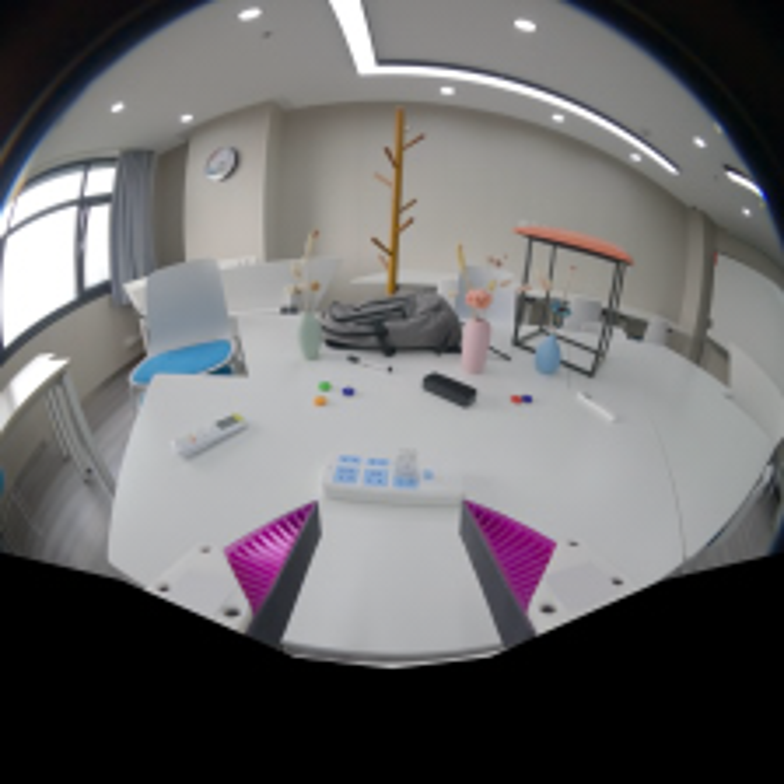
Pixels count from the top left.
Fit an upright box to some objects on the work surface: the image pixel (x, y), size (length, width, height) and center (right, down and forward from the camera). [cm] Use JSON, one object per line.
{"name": "white power strip", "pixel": [358, 477], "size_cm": [21.0, 7.1, 5.6], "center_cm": [0.0, 13.1, 45.7]}

